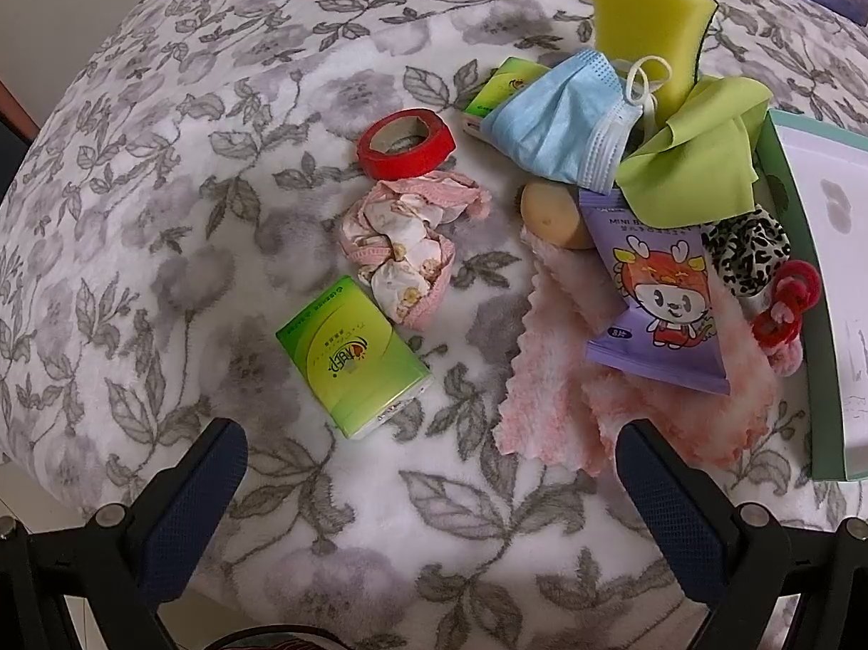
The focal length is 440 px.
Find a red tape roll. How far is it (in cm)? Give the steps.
Location: (385, 166)
Endpoints: (361, 165), (446, 126)
Apparent span = √((446 − 361)² + (165 − 126)²) = 94 px
Real span ≈ 5.2 cm
Depth = focal length × real span ÷ apparent span = 440 × 5.2 ÷ 94 = 24.3 cm
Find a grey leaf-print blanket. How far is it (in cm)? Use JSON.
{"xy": [171, 211], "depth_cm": 27.0}
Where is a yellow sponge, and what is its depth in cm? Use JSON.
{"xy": [646, 11], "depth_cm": 17.5}
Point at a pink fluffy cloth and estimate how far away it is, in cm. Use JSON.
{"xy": [566, 406], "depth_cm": 18.6}
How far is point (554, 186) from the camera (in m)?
0.203
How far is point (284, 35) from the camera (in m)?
0.332
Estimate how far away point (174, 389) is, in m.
0.221
